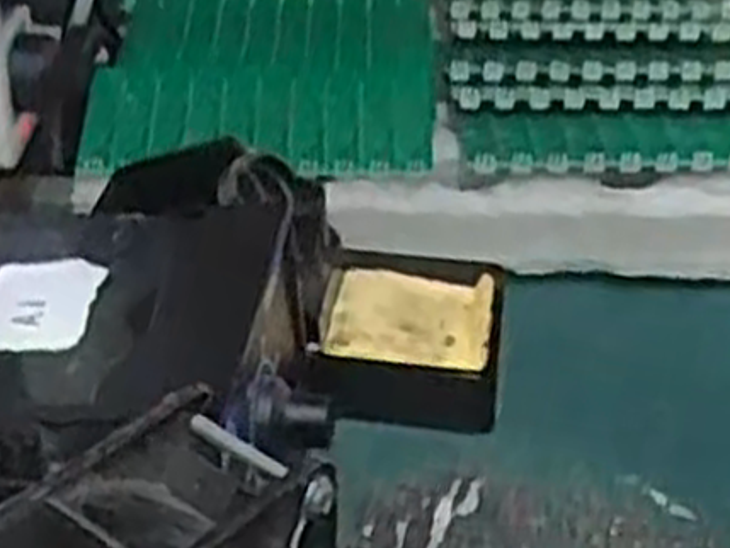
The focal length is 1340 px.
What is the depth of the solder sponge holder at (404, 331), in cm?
48.2
